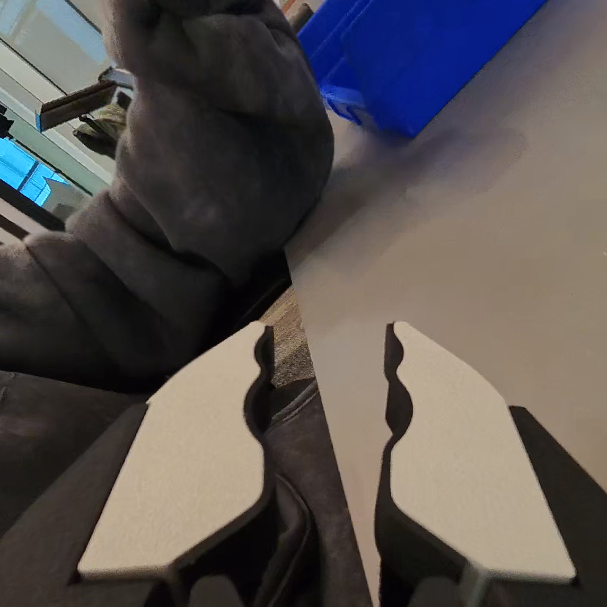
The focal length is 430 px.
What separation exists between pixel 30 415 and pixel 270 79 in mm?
289

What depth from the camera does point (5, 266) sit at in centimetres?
35.6

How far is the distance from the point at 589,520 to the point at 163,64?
1.141 feet

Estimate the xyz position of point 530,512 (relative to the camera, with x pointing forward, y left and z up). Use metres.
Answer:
(0.064, -0.037, -0.034)

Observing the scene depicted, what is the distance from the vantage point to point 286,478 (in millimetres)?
319

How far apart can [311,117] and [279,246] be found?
0.417ft

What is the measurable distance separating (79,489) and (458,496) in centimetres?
6.5

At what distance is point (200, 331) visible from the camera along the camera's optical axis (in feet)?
1.37

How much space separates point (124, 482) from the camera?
73mm

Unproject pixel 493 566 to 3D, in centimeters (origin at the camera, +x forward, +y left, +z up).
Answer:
(5.6, -2.8, -3.8)

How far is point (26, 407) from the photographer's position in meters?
0.30

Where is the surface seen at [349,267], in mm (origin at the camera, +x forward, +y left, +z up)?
(347, -37, 26)

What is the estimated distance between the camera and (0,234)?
672mm

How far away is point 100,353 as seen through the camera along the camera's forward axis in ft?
1.19

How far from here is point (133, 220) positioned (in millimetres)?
370

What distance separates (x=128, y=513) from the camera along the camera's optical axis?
67 millimetres
